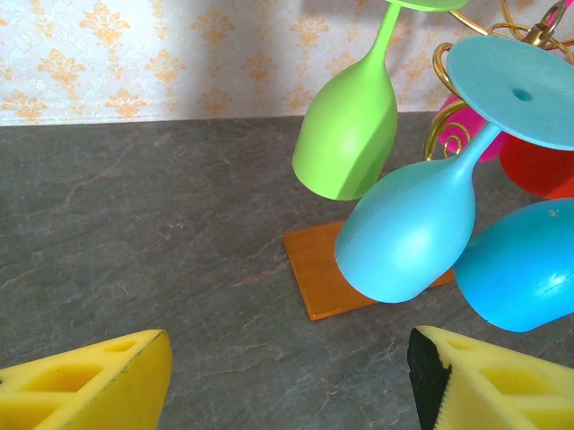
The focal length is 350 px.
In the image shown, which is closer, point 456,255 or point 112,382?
point 112,382

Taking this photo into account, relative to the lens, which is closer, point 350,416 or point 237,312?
point 350,416

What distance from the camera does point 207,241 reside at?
18.83 inches

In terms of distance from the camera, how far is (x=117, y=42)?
0.484m

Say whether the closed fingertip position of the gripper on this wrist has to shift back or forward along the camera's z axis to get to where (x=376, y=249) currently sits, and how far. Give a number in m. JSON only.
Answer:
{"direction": "forward", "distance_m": 0.142}

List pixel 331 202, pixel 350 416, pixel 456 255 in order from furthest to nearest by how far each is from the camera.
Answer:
pixel 331 202 → pixel 350 416 → pixel 456 255

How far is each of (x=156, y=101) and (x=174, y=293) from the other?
322 mm

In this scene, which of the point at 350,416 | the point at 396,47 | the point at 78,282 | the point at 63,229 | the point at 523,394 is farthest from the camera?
the point at 396,47

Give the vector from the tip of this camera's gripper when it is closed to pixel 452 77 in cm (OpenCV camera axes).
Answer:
(7.1, -9.4, 5.5)

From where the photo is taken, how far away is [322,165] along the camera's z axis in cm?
29.3

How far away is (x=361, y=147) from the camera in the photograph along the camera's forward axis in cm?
27.3

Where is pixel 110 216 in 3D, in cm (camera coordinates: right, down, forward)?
(-23.5, 0.1, 48.0)

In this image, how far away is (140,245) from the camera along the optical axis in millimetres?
461

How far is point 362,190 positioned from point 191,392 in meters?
0.276

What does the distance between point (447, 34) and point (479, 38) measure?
50.3 centimetres

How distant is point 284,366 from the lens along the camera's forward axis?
1.311 feet

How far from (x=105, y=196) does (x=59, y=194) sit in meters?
0.061

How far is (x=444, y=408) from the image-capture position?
0.072 m

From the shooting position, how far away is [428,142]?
0.330 m

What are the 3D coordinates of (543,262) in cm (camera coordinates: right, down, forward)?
(16.8, 3.0, 22.5)

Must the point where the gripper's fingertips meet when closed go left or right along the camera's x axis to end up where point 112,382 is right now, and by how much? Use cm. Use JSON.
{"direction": "left", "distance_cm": 3.4}

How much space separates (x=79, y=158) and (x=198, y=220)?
21.5 cm

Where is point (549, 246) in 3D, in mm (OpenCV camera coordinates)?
(170, 20, 222)

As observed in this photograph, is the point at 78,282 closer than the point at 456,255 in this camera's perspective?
No

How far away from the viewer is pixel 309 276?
17.62 inches

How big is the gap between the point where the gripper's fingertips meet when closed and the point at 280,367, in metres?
0.334

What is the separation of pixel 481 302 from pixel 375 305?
200mm
